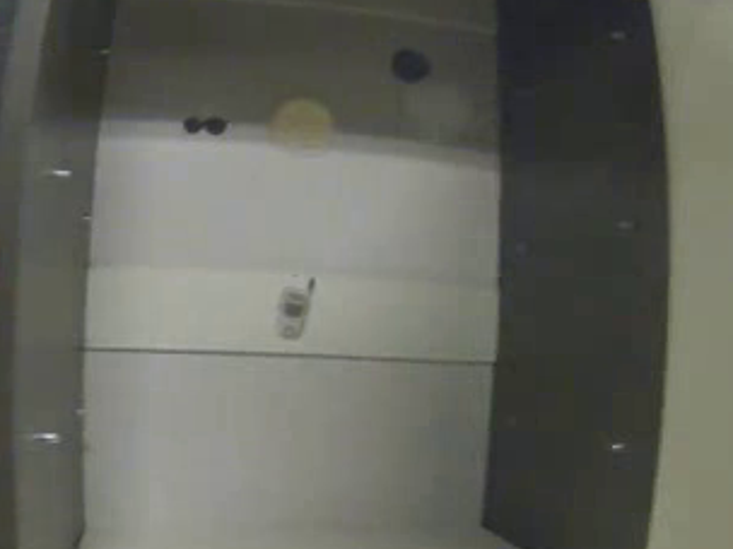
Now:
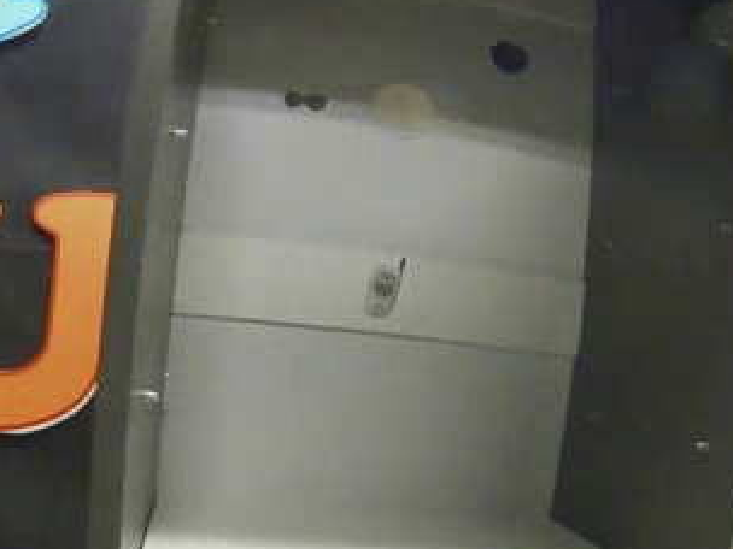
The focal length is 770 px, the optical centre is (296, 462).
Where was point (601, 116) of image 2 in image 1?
[507, 120]
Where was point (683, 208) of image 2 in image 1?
[585, 209]
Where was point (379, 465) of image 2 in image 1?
[300, 486]
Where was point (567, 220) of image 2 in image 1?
[478, 227]
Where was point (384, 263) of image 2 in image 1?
[292, 284]
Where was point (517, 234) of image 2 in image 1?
[427, 246]
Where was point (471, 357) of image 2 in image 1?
[385, 372]
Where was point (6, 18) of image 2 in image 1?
out of view
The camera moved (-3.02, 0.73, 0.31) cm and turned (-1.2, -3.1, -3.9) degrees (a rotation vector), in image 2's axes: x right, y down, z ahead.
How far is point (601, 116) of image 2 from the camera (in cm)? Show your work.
In image 1: (507, 120)
Lens distortion: too large to triangulate
Estimated depth ≈ 57.2 cm
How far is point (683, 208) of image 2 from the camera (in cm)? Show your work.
In image 1: (585, 209)
Lens distortion: too large to triangulate
Estimated depth ≈ 46.3 cm
